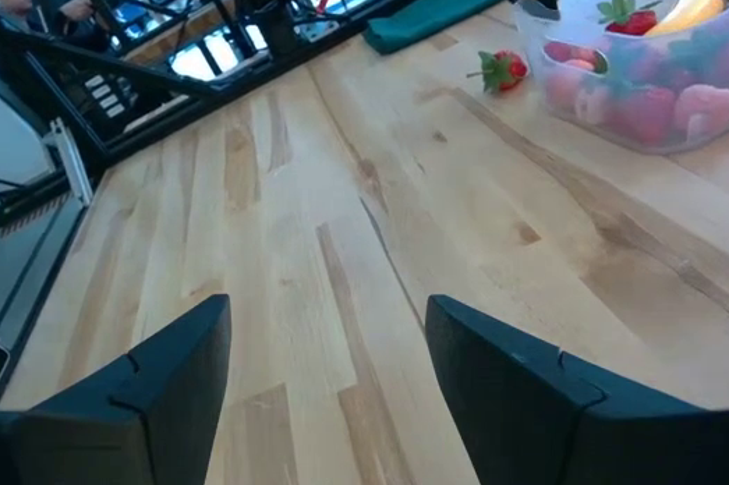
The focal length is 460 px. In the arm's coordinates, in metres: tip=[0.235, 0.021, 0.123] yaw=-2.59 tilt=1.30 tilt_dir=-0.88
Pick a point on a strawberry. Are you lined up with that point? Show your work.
Strawberry: at (505, 70)
Going straight down, the gripper lands: below the image
Error right in the image ≈ 0.130 m
Error up in the image ≈ 0.325 m
Image right, in the arm's axes = (cos(yaw), sin(yaw)) = (cos(-2.59), sin(-2.59)) = (-0.852, -0.524)
Image up, in the arm's axes = (-sin(yaw), cos(yaw)) = (0.524, -0.852)
Move = error right × image right + error up × image up = 0.130 × (-0.852, -0.524) + 0.325 × (0.524, -0.852) = (0.060, -0.345) m
Goal = tip + move = (0.235, 0.021) + (0.060, -0.345) = (0.295, -0.324) m
Length of the move = √(0.060² + (-0.345)²) = 0.350 m
Lined up (within 0.02 m)? 0.350 ≥ 0.02, so no
